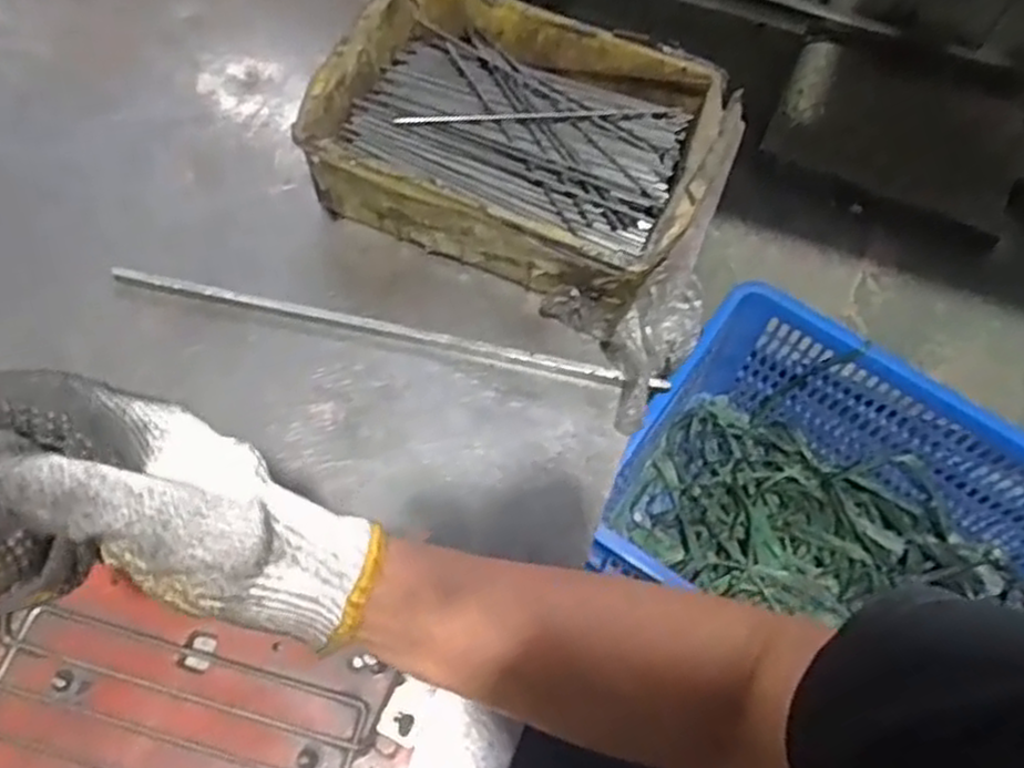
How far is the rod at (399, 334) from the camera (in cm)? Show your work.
Edge pixels: (112, 276), (624, 380)
Physical size: about 33.3 cm
Apparent size = sqrt((624 - 112)^2 + (380 - 276)^2) = 522 px
Focal length: about 840 px
Depth = focal length * physical size / apparent size = 840 * 33.3 / 522 = 53.6 cm
